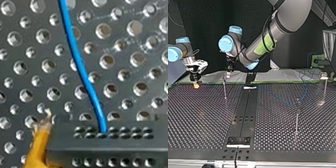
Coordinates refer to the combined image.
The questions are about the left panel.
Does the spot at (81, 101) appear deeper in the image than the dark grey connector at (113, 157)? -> Yes
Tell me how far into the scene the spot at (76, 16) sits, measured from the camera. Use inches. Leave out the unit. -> 9.3
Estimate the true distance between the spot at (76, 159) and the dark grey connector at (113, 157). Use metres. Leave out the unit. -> 0.011
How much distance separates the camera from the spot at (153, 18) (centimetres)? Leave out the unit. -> 22.7
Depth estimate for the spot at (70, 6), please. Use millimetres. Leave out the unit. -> 237
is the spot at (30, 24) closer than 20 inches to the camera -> Yes
